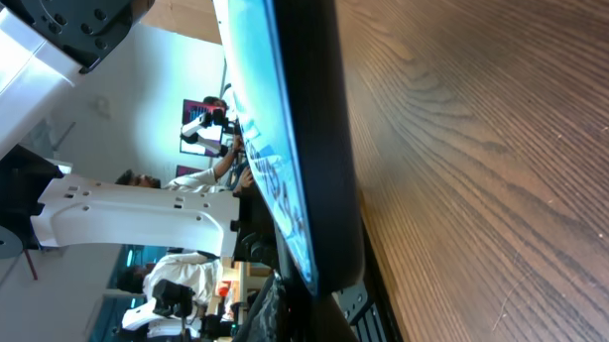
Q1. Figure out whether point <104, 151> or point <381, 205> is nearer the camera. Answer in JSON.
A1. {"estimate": "point <381, 205>"}

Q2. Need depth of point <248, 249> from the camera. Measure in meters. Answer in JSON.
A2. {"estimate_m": 0.358}

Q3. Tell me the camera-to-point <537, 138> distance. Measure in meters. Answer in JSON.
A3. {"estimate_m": 0.216}

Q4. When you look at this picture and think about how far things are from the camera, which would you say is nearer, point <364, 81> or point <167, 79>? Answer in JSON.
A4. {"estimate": "point <364, 81>"}

